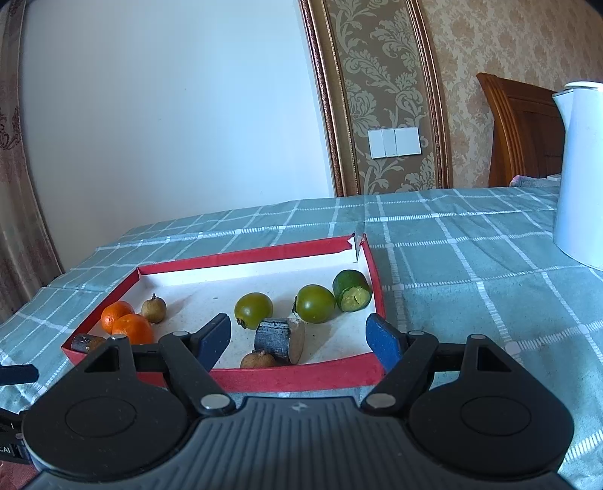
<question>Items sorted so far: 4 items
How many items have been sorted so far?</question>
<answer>4 items</answer>
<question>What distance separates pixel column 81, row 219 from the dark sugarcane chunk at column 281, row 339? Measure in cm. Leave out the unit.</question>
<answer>113.5</answer>
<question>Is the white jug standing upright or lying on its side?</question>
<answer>Standing upright</answer>
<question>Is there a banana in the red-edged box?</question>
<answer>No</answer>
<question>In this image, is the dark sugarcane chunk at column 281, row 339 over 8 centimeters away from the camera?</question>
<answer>yes</answer>
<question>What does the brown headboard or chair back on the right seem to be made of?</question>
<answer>Wood</answer>
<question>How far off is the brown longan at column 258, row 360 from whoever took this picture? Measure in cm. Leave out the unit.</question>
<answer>18.6</answer>
